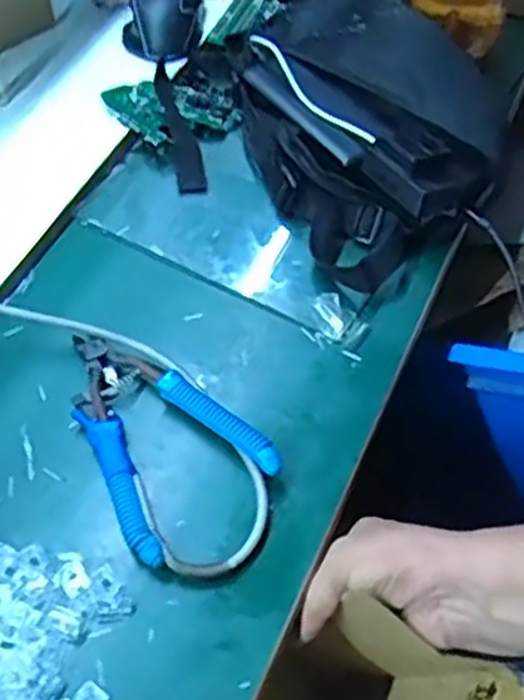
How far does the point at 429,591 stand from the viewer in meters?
0.443

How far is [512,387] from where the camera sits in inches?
25.66

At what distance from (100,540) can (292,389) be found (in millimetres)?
165

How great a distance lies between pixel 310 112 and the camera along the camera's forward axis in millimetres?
678

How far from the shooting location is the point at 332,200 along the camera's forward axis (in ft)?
2.047

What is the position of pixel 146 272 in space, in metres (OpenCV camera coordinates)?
(-0.091, -0.060, 0.623)

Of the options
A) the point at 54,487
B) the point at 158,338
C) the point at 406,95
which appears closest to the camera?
the point at 54,487

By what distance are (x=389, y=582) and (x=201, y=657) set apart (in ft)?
0.383

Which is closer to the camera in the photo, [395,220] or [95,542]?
[95,542]

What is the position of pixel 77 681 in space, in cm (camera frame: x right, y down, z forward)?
(-10.4, 18.6, 44.2)

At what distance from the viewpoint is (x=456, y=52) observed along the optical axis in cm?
68.6

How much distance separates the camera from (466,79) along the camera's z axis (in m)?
0.670

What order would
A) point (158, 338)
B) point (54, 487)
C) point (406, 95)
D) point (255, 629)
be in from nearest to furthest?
point (255, 629) → point (54, 487) → point (158, 338) → point (406, 95)

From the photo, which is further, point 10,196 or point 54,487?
point 10,196

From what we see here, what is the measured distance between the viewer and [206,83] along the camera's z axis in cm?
72.0

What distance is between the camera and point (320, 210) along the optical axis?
631 mm

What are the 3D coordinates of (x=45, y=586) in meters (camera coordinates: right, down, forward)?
(-0.130, 0.142, 0.473)

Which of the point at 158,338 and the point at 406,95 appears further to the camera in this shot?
the point at 406,95

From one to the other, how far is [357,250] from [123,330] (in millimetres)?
194

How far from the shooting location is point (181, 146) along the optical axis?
672 mm

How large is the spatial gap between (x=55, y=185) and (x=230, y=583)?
371 millimetres

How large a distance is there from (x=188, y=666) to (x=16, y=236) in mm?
364

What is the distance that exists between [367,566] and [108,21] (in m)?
0.593
